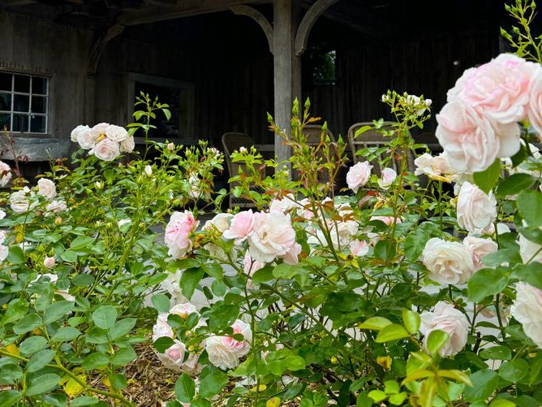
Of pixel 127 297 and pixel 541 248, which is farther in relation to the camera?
pixel 127 297

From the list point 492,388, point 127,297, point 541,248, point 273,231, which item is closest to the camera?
point 541,248

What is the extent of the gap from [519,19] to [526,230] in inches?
27.5

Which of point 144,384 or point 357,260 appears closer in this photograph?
point 357,260

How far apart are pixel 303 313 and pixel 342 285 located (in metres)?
0.14

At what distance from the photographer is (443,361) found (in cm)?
88

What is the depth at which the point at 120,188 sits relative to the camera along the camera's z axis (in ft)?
6.50

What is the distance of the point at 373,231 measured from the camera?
43.4 inches

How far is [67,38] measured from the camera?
671 centimetres

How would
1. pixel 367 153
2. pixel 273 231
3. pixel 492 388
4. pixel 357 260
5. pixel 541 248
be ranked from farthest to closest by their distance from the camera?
1. pixel 367 153
2. pixel 357 260
3. pixel 273 231
4. pixel 492 388
5. pixel 541 248

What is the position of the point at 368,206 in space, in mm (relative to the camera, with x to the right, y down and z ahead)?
(252, 8, 1507)

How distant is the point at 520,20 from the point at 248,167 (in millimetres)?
595

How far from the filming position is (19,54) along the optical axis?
623cm

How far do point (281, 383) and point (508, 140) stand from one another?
44.2 inches

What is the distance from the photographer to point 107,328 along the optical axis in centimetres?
99

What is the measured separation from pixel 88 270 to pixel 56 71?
477cm

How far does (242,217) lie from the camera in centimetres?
86

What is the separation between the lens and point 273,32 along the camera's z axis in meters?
5.39

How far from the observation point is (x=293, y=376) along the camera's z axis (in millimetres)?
1140

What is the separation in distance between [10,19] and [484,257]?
656cm

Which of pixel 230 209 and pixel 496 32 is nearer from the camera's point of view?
pixel 230 209

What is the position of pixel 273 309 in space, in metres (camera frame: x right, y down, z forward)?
(0.01, 0.27, 1.49)

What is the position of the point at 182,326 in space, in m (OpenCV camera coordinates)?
(-0.16, 0.23, 1.09)
